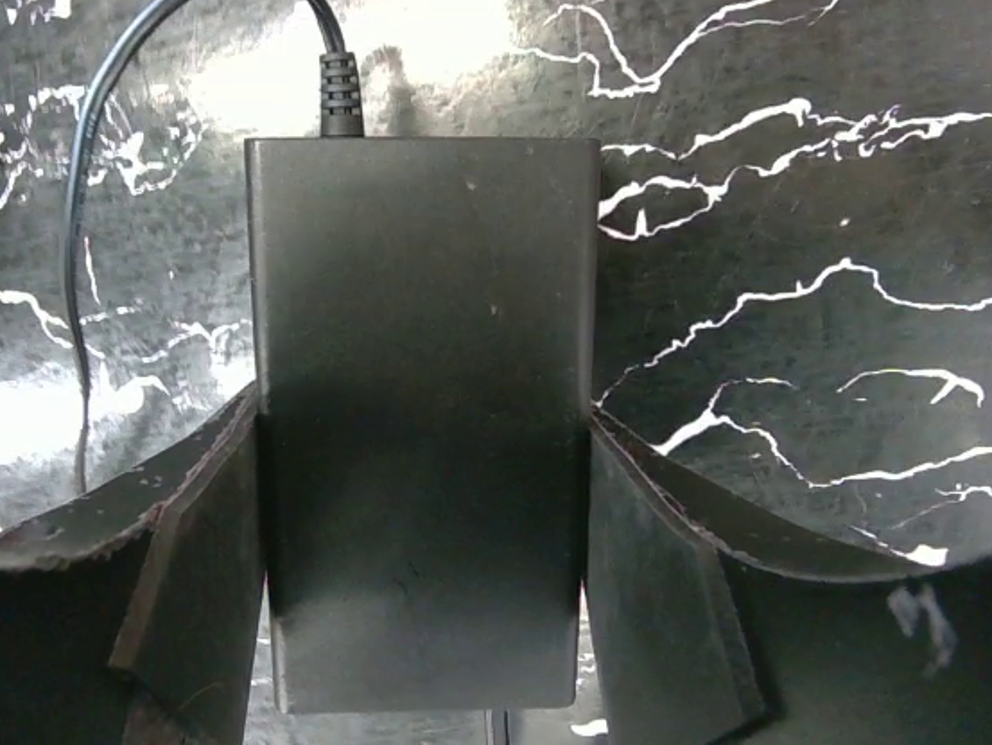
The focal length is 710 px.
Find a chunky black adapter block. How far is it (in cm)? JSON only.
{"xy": [424, 268], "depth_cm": 11.3}
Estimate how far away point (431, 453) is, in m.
0.119
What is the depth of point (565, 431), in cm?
11.9
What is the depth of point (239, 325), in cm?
16.6
